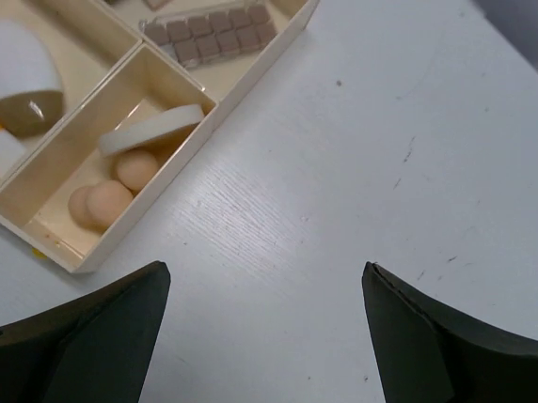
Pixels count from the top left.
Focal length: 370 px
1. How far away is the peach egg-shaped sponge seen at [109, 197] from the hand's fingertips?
Close to 0.193 metres.
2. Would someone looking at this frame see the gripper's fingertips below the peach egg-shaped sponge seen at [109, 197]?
Yes.
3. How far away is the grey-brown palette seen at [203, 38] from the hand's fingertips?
Close to 0.297 metres.
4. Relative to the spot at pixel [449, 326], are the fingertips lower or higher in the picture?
In the picture, the fingertips appear higher than the spot at pixel [449, 326].
